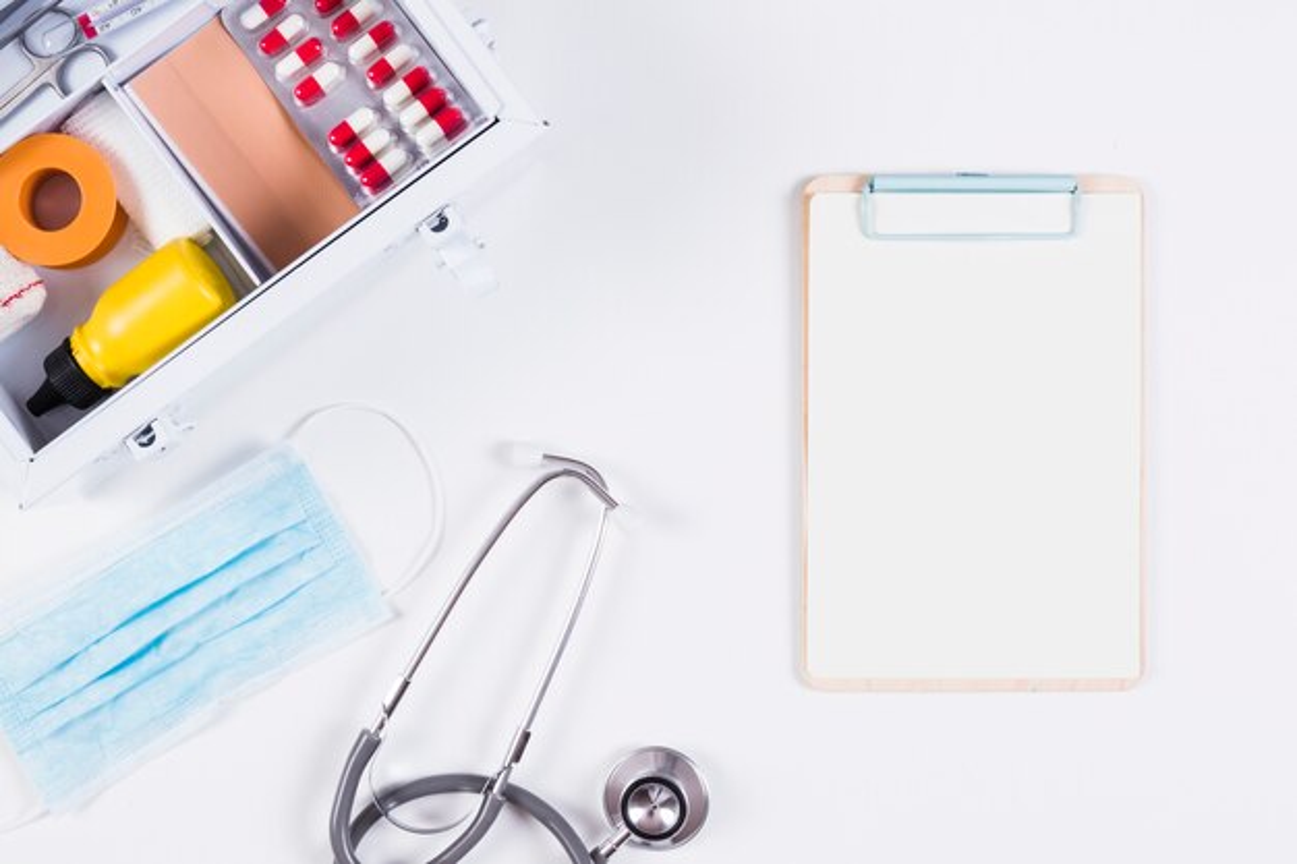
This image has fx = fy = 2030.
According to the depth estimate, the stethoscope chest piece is 36.8 in from the camera.
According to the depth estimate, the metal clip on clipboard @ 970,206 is 36.6 in from the camera.
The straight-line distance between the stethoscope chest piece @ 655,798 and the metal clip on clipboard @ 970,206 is 12.1 in.
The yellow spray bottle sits 33.2 in from the camera.
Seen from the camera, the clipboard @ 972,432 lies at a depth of 37.0 in.
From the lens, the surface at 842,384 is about 36.9 in away.
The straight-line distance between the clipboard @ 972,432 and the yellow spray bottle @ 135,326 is 14.9 in.
